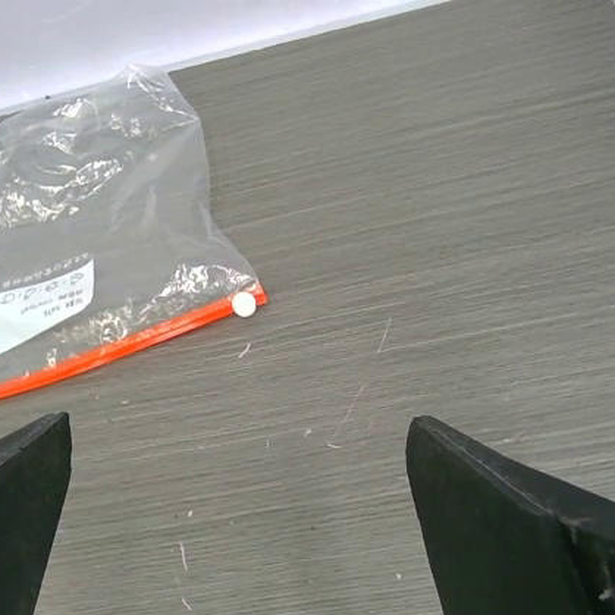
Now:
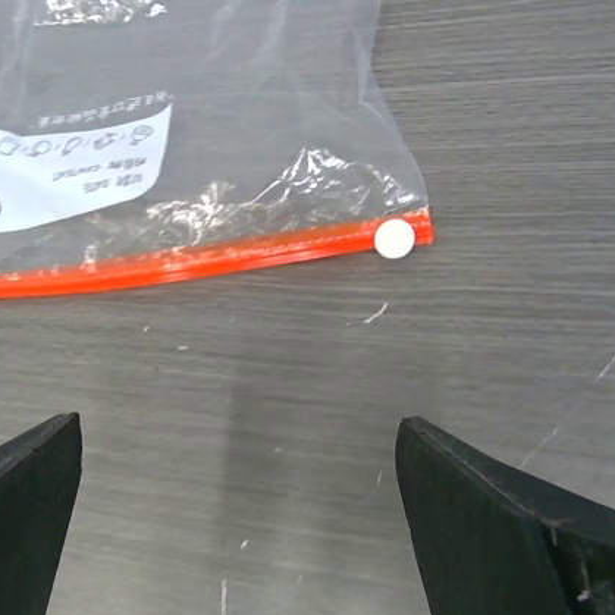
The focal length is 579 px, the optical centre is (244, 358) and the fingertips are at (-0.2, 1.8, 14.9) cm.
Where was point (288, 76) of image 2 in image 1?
[163, 232]
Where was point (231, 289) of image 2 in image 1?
[151, 359]
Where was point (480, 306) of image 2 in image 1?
[304, 331]
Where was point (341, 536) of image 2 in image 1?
[253, 487]
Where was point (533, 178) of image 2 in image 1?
[316, 259]
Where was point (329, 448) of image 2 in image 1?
[233, 436]
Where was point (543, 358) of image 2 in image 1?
[345, 351]
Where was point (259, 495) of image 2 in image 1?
[193, 478]
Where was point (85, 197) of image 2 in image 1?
[45, 319]
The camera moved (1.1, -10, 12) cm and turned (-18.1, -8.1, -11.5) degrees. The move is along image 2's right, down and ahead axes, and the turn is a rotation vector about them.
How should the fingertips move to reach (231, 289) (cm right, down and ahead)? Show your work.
Same point in image 1: (151, 359)
Lens distortion: small
Without the rotation = (151, 359) rotated by (18.1, 8.1, 11.5) degrees = (252, 161)
Shift in y = 161 - 289 = -128 px
Pixels from centre = 161 - 358 = -197 px
Depth = (focal length * move down - pixels from centre * move ahead) / shift = (579 * (-10) - (-197) * 12) / (-128) = (-5790 - (-2364)) / (-128) = -3426 / (-128) = 26.8 cm
Right of the camera = (x - centre x) * depth / focal length = (231 - 244) * 26.8 / 579 = -0.6 cm
Down from the camera = (y - centre y) * depth / focal length = (289 - 358) * 26.8 / 579 = -3.2 cm
Offset = (right, down, depth) - fingertips = (-0.6, -3.2, 26.8) - (-0.2, 1.8, 14.9) = (-0.4, -5.0, 11.9) cm
If I closed now, would that point be between the fingertips? no
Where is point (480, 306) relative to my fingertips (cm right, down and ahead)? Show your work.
Same point in image 1: (304, 331)
Lens distortion: small
Without the rotation = (304, 331) rotated by (18.1, 8.1, 11.5) degrees = (420, 159)
Shift in y = 159 - 306 = -147 px
Pixels from centre = 159 - 358 = -199 px
Depth = (focal length * move down - pixels from centre * move ahead) / shift = (579 * (-10) - (-199) * 12) / (-147) = (-5790 - (-2388)) / (-147) = -3402 / (-147) = 23.1 cm
Right of the camera = (x - centre x) * depth / focal length = (480 - 244) * 23.1 / 579 = 9.4 cm
Down from the camera = (y - centre y) * depth / focal length = (306 - 358) * 23.1 / 579 = -2.1 cm
Offset = (right, down, depth) - fingertips = (9.4, -2.1, 23.1) - (-0.2, 1.8, 14.9) = (9.6, -3.9, 8.2) cm
If I closed now, would that point be between the fingertips? no
